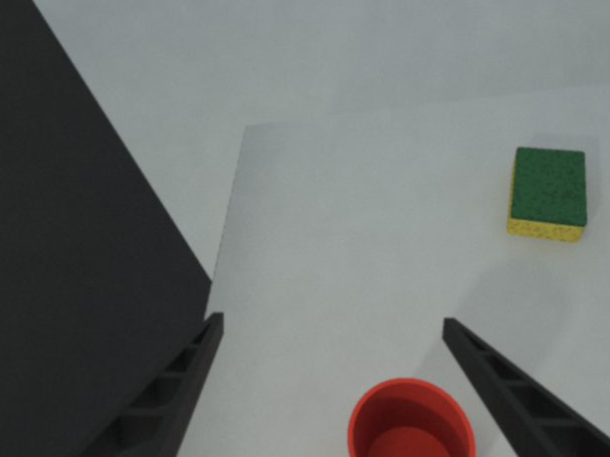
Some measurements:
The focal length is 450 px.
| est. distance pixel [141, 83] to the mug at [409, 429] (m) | 2.11 |
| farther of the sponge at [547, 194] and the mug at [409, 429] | sponge |
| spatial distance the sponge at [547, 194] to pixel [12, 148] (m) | 0.51 |
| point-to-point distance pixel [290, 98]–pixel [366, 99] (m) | 0.31 |
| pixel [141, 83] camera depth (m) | 2.08 |
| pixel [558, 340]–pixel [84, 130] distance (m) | 0.56 |
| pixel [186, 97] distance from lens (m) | 1.94 |
